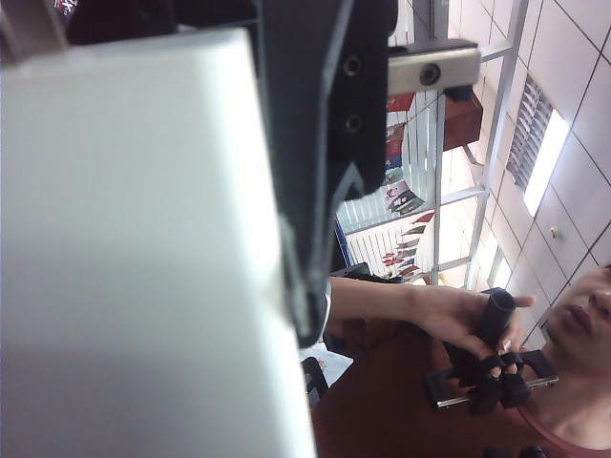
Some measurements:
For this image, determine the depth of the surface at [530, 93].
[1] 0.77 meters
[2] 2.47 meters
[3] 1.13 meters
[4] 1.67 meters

2

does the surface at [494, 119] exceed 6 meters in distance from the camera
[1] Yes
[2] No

2

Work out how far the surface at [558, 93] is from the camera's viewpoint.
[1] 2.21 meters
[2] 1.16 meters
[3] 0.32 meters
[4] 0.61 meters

1

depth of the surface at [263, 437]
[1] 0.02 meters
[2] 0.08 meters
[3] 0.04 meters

2

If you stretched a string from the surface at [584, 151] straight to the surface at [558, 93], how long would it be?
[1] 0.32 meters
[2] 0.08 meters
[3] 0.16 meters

1

